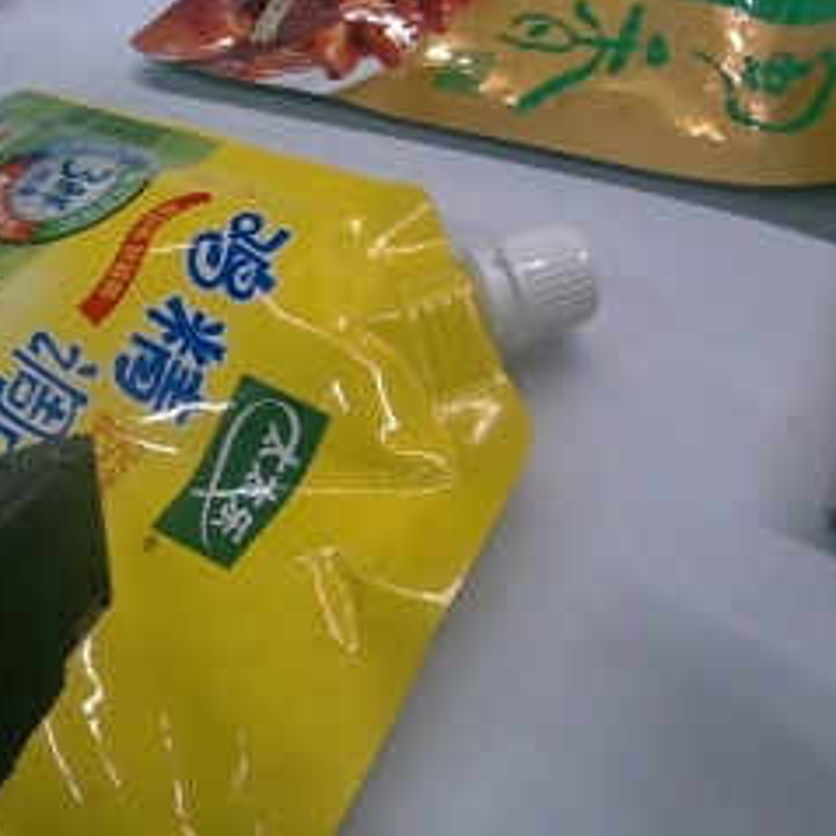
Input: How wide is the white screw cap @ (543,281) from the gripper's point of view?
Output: About 0.9 inches across.
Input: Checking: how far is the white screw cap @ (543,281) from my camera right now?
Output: About 5.5 inches from the camera.
